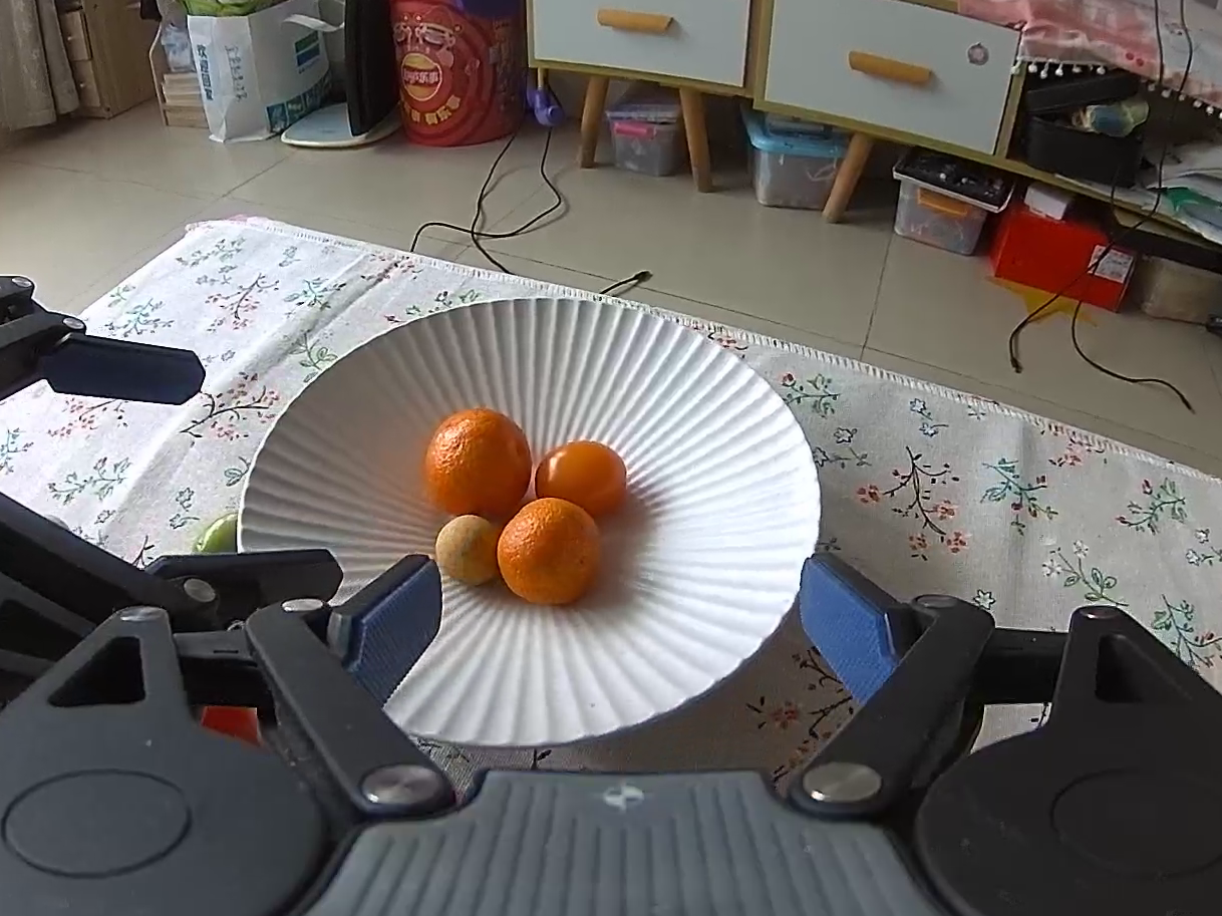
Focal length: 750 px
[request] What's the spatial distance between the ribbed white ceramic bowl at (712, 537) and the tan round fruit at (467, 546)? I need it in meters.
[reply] 0.087
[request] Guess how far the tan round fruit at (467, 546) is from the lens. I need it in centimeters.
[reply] 25.3
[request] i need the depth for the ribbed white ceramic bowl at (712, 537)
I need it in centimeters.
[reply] 26.2
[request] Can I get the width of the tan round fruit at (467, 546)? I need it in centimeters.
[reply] 2.2
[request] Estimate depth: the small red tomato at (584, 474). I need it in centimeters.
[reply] 27.6
